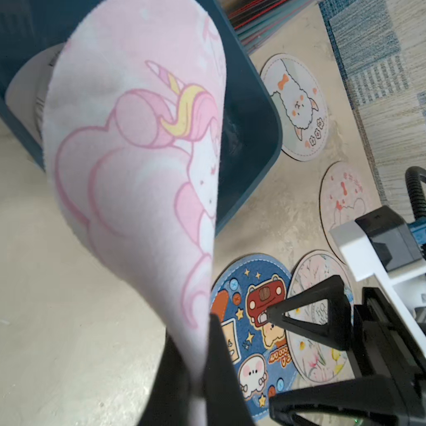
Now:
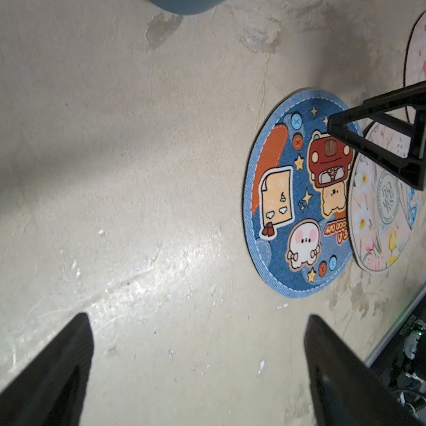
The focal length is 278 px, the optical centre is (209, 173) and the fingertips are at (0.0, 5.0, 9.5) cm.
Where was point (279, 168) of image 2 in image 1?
[224, 322]
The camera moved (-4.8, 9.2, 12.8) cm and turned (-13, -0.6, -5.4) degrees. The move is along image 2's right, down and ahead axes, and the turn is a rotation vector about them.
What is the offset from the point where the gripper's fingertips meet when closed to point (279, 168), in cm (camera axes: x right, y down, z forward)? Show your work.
In image 1: (224, 322)
Lens distortion: small, but non-square pixels can throw off triangulation
Estimated depth ~ 22.9 cm
Right of the camera = (x - centre x) * depth / focal length = (279 - 209) * 22.9 / 278 = 5.8 cm
Down from the camera = (y - centre y) * depth / focal length = (168 - 173) * 22.9 / 278 = -0.4 cm
Offset = (right, down, depth) - fingertips = (5.8, -0.4, 22.9) - (0.0, 5.0, 9.5) = (5.8, -5.4, 13.4) cm
Would closing now pinch that exact spot? no
